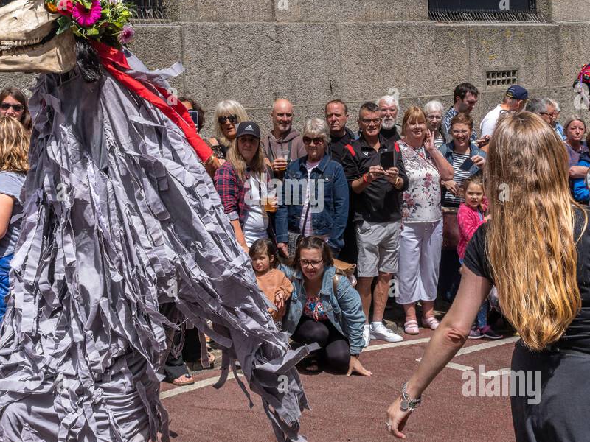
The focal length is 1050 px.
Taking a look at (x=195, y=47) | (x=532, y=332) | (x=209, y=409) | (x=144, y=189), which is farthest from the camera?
(x=195, y=47)

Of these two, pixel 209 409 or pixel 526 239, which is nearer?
pixel 526 239

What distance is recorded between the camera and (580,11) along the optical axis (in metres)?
14.7

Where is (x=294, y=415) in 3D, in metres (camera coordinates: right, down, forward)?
(0.00, 0.84, 4.53)

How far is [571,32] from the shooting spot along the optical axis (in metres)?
14.3

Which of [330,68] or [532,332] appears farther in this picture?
[330,68]

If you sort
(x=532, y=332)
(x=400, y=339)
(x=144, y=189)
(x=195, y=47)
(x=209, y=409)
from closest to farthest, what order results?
(x=532, y=332)
(x=144, y=189)
(x=209, y=409)
(x=400, y=339)
(x=195, y=47)

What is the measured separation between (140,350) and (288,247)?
4.42 meters

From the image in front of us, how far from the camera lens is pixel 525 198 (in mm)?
3538

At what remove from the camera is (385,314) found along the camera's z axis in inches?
381

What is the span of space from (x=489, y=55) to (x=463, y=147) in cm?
389

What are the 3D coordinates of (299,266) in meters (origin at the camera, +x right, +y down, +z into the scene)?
(0.03, 0.33, 7.67)

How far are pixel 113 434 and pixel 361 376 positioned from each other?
369cm

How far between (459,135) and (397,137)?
0.57m

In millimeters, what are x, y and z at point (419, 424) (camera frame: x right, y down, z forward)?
(748, 1228, 6340)

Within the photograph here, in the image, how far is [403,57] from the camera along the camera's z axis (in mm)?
12174

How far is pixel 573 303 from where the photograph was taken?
346 cm

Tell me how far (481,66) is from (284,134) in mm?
4712

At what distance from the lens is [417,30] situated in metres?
12.4

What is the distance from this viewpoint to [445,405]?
264 inches

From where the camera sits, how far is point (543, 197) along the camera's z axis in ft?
11.6

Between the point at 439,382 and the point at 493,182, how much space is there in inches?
153
